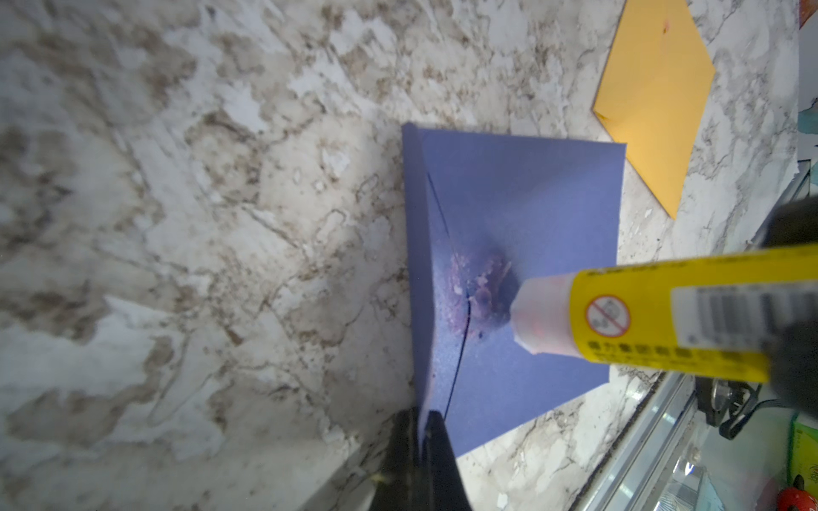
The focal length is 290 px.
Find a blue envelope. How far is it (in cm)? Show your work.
Location: (531, 213)
Edges: (491, 440), (514, 136)
Size in the image = √((514 − 491)² + (440 − 136)²) = 305 px
Physical size ≈ 10.6 cm
Distance = focal length × physical size / size in the image = 290 × 10.6 / 305 = 10.1 cm
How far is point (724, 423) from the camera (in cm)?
24.4
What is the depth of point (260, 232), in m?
0.07
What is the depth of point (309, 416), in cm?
8.0
